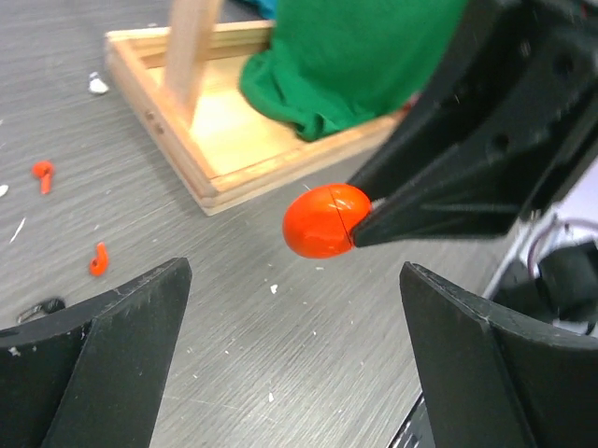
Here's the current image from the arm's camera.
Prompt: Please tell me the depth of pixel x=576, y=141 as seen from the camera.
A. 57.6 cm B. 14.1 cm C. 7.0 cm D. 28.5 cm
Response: B

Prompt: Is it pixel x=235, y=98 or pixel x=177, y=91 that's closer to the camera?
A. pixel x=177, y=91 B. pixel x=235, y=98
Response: A

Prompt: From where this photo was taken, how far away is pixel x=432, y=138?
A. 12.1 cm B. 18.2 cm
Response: B

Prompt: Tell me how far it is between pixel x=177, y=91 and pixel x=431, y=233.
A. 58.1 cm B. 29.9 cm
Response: B

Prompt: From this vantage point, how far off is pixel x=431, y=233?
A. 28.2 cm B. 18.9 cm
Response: B

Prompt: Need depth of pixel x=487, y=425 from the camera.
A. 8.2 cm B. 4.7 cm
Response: A

